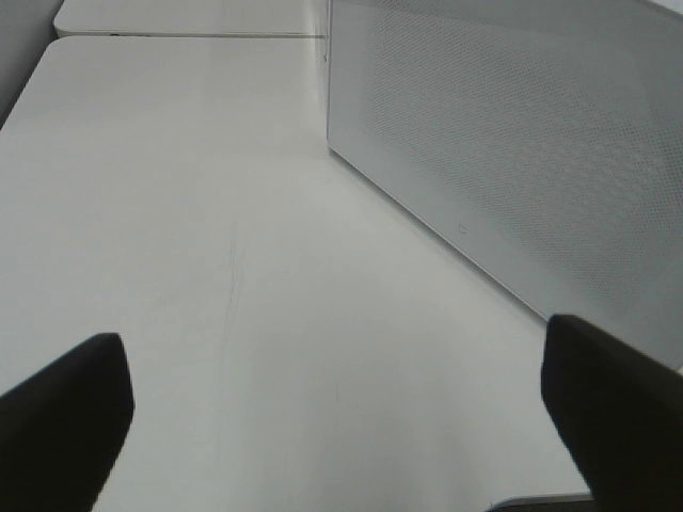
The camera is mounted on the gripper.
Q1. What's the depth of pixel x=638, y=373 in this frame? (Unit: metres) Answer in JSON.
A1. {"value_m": 0.091}

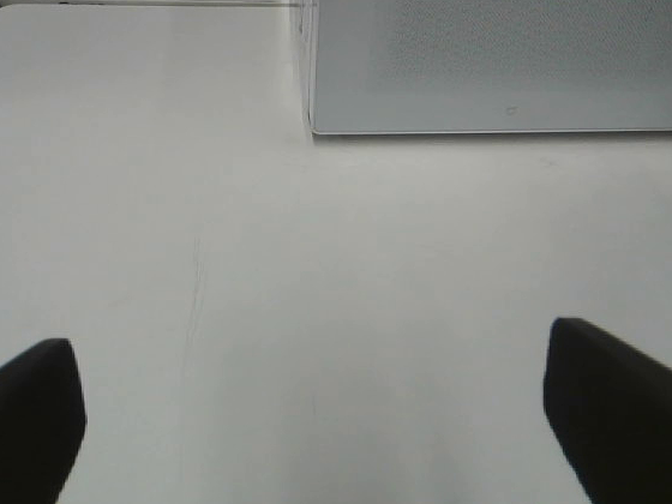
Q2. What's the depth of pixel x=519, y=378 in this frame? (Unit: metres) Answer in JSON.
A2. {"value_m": 0.410}

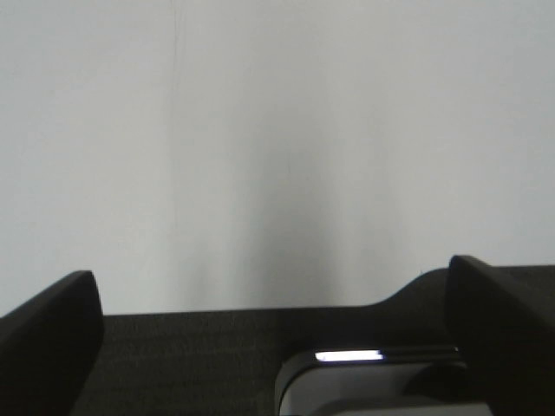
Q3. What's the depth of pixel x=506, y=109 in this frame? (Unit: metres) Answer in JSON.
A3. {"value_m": 0.325}

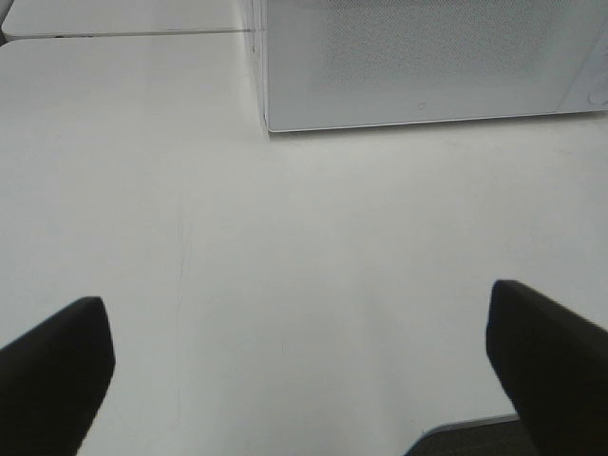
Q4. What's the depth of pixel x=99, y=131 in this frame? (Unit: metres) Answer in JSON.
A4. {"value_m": 0.531}

